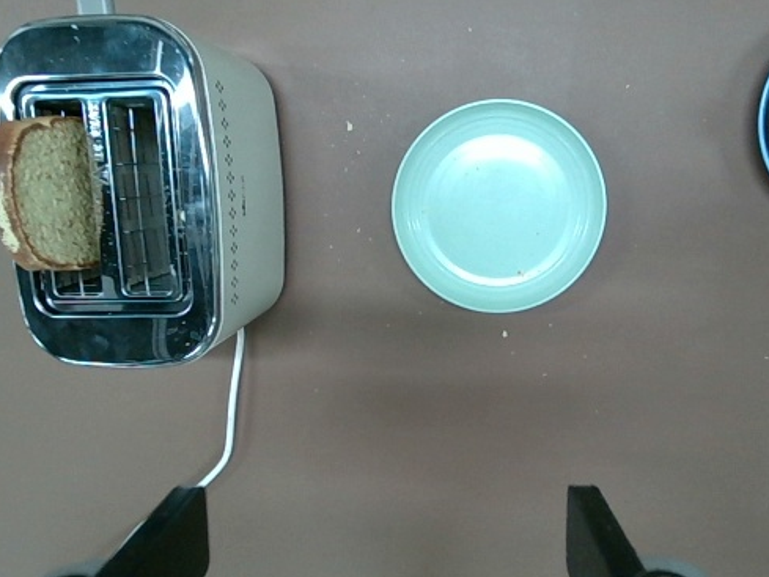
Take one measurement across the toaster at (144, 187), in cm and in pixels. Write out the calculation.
Real span ≈ 24.4 cm
Edge pixels: (122, 14), (167, 364)
Apparent span = sqrt((167 - 122)^2 + (364 - 14)^2) = 353 px
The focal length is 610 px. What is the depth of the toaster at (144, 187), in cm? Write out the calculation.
Depth = focal length * real span / apparent span = 610 * 24.4 / 353 = 42.2 cm
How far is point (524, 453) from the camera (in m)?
0.63
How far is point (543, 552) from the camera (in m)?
0.65
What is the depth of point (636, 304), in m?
0.60
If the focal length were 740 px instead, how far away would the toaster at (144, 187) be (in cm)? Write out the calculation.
Depth = focal length * real span / apparent span = 740 * 24.4 / 353 = 51.2 cm
